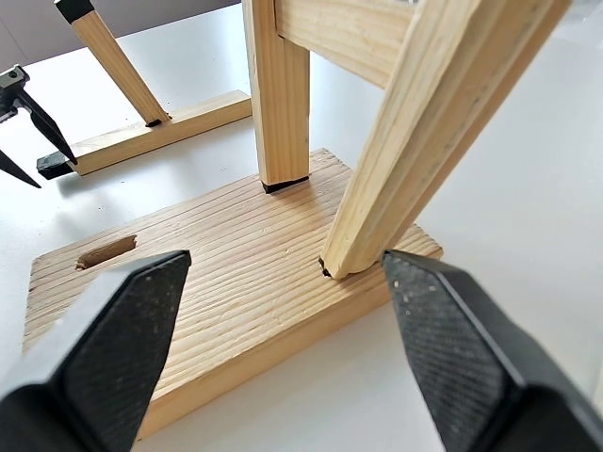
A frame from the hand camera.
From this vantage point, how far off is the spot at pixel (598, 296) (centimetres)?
15.5

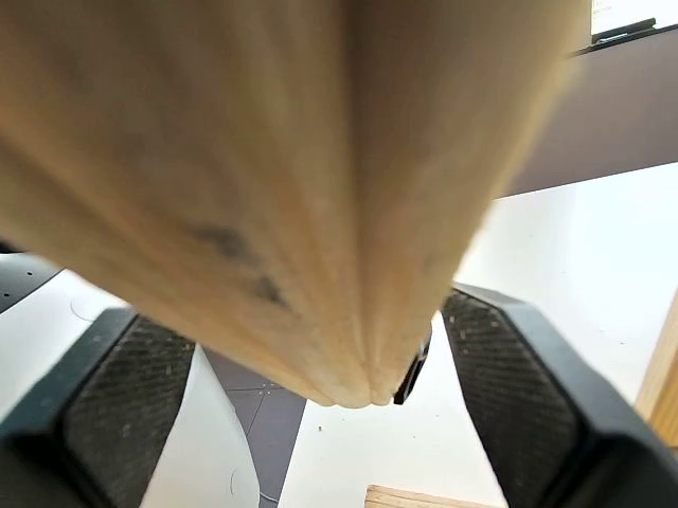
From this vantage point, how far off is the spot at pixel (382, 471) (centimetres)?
34.3

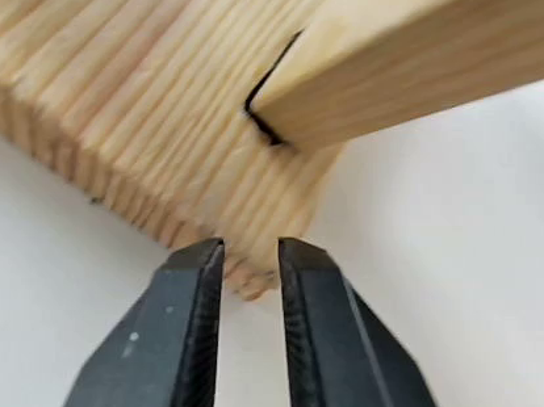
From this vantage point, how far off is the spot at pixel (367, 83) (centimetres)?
8.2

